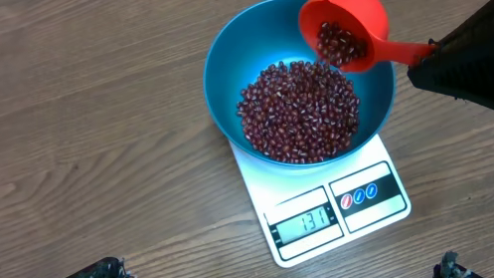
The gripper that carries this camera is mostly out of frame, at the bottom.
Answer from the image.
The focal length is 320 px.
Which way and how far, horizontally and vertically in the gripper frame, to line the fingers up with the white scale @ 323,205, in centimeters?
To line the gripper up with the white scale @ 323,205 in its own frame, it should move 4.1 cm to the right and 11.4 cm down.
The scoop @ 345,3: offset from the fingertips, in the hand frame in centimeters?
Looks like 3.9 cm to the right, 7.3 cm up and 15.5 cm forward.
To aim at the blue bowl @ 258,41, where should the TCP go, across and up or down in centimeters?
Approximately 2.6 cm to the left and 3.8 cm up.
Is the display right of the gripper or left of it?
Right.
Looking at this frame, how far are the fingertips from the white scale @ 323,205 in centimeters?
About 24.0 cm straight-line.
